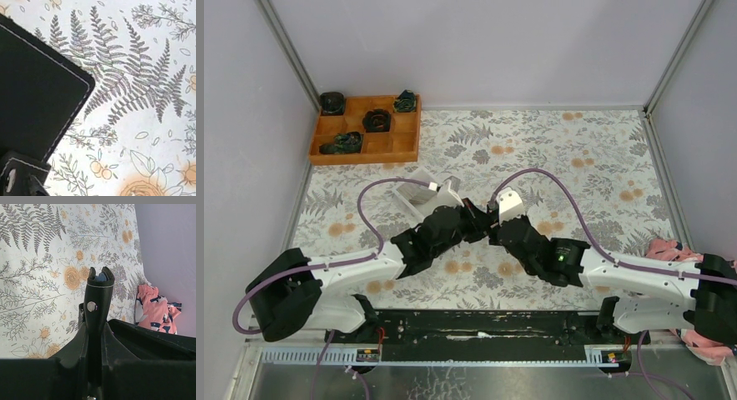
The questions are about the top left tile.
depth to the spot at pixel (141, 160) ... 33.3 centimetres
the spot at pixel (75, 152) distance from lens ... 31.3 centimetres
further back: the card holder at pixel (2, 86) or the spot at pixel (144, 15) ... the spot at pixel (144, 15)
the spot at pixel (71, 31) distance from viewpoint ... 34.5 centimetres
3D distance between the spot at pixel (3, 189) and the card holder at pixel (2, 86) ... 3.8 centimetres
